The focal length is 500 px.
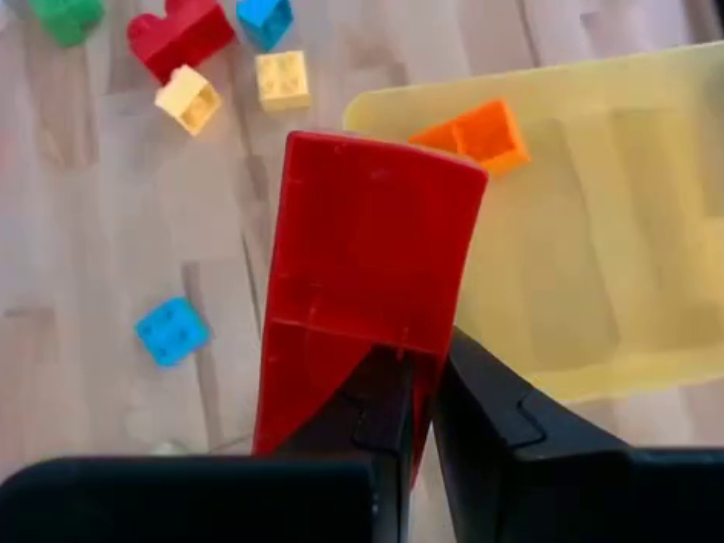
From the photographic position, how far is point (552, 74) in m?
0.28

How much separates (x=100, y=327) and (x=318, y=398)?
0.956ft

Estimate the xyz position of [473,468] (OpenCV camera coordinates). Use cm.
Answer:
(1.6, 2.9, 7.2)

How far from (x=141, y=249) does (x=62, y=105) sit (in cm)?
12.0

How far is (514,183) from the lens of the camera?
1.103 ft

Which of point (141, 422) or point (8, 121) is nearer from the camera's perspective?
point (141, 422)

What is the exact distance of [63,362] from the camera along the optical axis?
1.101 feet

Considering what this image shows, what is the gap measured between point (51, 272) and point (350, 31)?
26.4 centimetres

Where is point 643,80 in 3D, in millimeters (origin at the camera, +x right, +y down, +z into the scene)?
(175, -119, 301)

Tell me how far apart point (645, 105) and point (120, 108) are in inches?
14.31

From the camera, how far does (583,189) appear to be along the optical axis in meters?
0.33

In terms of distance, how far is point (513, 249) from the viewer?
1.087 ft

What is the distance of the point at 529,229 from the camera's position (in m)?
0.33

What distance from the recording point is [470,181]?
0.08 metres

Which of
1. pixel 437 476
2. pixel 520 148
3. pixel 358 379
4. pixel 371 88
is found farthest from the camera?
pixel 371 88

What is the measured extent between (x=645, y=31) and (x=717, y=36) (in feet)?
0.17

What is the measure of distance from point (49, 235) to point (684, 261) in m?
0.43

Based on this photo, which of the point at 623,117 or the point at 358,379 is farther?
the point at 623,117

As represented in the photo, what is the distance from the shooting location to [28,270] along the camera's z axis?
34.3 centimetres

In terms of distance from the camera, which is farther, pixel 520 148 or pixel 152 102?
pixel 152 102

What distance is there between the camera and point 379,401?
0.07 meters

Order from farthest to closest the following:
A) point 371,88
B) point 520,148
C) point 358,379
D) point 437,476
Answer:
point 371,88, point 437,476, point 520,148, point 358,379

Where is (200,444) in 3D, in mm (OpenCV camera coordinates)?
(-104, 111, 326)
